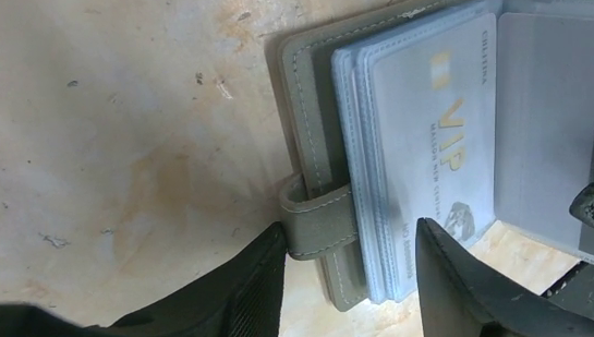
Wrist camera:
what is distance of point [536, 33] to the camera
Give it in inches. About 5.5 inches.
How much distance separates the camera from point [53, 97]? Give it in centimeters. About 11.2 centimeters.
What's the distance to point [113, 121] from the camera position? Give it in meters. About 0.120 meters.
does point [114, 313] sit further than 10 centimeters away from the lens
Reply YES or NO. YES.
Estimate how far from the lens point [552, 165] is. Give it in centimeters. About 15.4 centimeters.
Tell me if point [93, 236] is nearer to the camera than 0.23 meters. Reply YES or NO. YES.
